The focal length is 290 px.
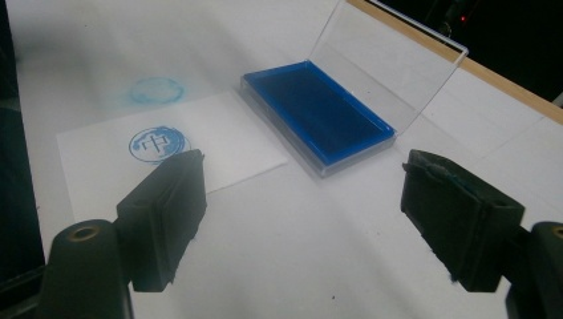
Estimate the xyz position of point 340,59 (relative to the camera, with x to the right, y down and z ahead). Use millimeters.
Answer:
(62, -105, 302)

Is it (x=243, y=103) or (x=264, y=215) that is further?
(x=243, y=103)

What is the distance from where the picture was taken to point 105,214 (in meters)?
0.184

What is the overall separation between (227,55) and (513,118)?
342mm

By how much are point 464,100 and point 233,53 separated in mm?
283

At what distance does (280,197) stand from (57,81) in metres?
0.237

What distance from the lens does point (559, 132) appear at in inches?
12.85

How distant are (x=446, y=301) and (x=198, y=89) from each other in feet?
0.869

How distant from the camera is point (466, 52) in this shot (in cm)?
21.7

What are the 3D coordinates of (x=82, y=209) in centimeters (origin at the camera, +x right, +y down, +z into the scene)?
(-12.8, 3.2, 18.5)

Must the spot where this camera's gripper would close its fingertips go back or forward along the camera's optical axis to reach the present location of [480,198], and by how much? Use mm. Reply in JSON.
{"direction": "back", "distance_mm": 44}

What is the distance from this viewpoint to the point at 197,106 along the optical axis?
268 mm

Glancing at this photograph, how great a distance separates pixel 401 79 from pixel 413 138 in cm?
6.0

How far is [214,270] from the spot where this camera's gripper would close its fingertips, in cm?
9.5

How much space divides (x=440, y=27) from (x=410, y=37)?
171.8 cm

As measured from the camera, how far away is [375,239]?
19.8cm

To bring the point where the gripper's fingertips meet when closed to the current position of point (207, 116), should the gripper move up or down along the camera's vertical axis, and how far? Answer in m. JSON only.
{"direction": "up", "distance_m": 0.045}

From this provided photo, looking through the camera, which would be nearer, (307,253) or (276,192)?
(307,253)

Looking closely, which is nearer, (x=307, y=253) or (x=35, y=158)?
(x=307, y=253)

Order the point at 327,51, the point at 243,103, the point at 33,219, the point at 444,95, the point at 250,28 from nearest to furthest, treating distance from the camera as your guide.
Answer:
the point at 33,219 < the point at 243,103 < the point at 327,51 < the point at 444,95 < the point at 250,28

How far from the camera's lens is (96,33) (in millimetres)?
332

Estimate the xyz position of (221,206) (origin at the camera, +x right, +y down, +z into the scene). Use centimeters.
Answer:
(-4.1, 3.3, 20.0)

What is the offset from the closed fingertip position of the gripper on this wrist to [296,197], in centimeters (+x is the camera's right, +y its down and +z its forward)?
(0.3, 2.2, 10.1)

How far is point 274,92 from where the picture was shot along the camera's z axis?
0.276 metres

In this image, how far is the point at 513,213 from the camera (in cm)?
6.5

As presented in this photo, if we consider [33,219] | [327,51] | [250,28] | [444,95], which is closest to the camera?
[33,219]

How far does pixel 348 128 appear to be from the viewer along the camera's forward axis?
255 mm
